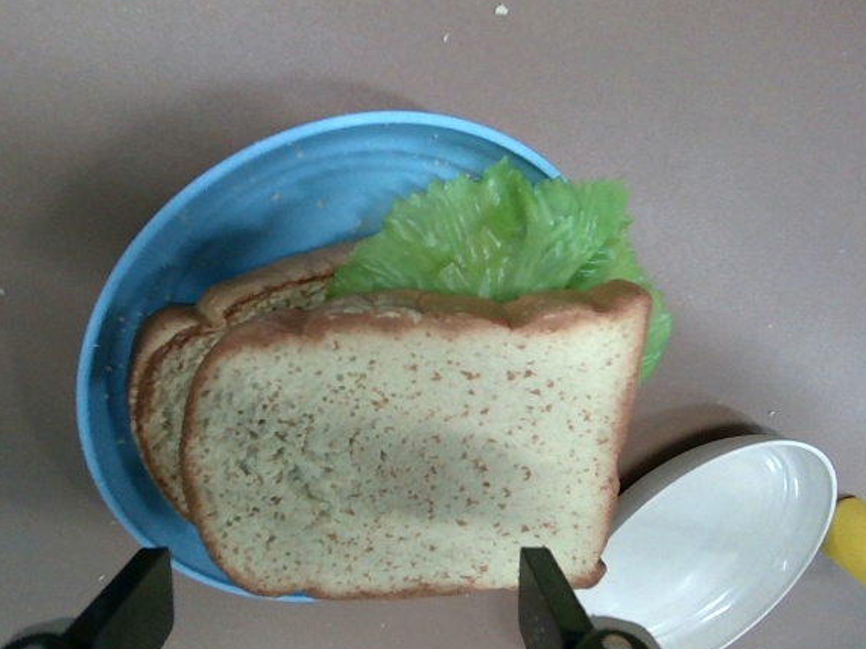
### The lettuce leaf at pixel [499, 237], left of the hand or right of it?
It's right for the lettuce leaf at pixel [499, 237].

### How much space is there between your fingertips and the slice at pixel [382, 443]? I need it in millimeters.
Roughly 34 mm.

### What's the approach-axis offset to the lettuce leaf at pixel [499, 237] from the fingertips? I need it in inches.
It's 0.3 in.

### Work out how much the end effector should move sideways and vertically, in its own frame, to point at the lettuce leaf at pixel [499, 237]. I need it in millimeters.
Move the gripper 42 mm to the right and 89 mm up.

